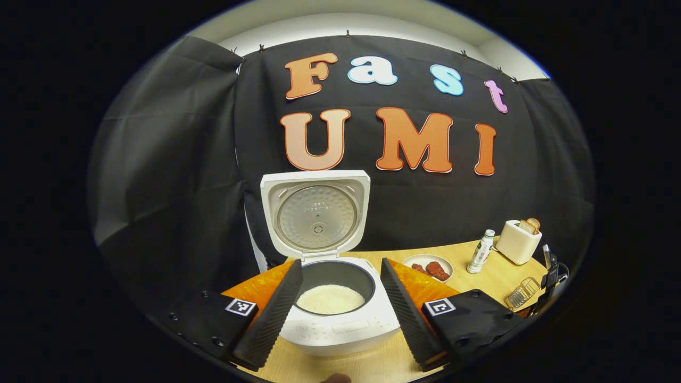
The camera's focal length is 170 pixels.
### Give the depth of the surface at (209,236) relative to the camera. Use a full sentence.
From the lens, the surface at (209,236) is about 0.586m away.

### I want to know how far the surface at (478,133) is from the camera. Use a full sentence.
In camera coordinates, the surface at (478,133) has a depth of 0.575m.

### How far into the scene is the surface at (351,206), counting from the camera? Use a full sentence.
From the lens, the surface at (351,206) is about 0.402m away.

### Estimate depth: the surface at (249,265). Use a full sentence.
The surface at (249,265) sits 0.864m from the camera.

### what is distance between the surface at (209,236) and the surface at (249,265)
Use a full sentence.
The distance from the surface at (209,236) to the surface at (249,265) is 0.395m.

